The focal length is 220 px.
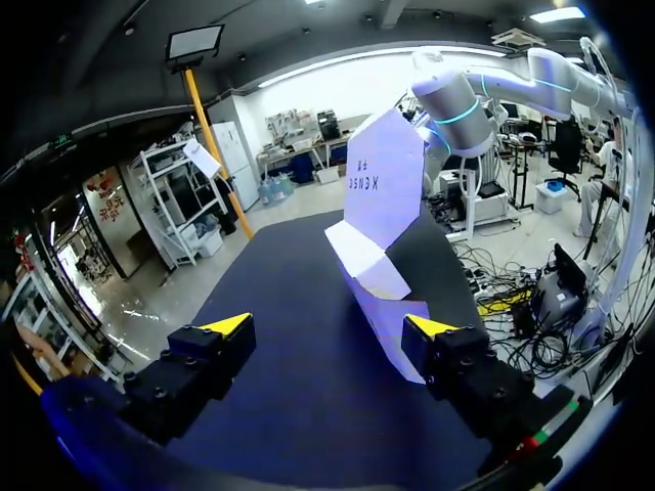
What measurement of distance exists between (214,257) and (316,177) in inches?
98.29

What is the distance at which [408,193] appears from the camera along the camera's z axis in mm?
157

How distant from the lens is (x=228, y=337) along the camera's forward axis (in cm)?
8.7

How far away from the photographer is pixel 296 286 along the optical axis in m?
0.511

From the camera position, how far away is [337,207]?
2951 mm

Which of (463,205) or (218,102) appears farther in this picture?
(218,102)

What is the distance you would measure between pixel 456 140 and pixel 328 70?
464.9 centimetres

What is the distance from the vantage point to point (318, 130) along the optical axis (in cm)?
423.9

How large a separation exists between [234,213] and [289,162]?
1652mm

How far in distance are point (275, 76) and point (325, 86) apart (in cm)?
116.3

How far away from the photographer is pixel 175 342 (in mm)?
66

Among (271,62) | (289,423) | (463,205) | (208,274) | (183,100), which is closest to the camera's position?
(289,423)

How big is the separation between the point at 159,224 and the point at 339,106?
13.228 ft

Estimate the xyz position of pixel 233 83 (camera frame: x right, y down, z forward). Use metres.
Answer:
(-2.145, -3.531, 3.568)

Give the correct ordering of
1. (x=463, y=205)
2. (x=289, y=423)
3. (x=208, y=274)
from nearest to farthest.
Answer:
(x=289, y=423)
(x=463, y=205)
(x=208, y=274)

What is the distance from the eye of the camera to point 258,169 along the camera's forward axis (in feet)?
14.733

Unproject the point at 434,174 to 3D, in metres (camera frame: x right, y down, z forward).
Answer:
(0.204, -0.127, 0.370)

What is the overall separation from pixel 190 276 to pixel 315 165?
3292 mm

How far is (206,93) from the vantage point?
3383mm

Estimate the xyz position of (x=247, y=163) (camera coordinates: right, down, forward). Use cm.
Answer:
(-178.1, -167.2, 425.5)

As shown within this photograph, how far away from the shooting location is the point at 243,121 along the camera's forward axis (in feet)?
13.160

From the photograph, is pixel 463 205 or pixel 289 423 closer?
pixel 289 423

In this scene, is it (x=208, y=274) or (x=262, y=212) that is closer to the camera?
(x=208, y=274)
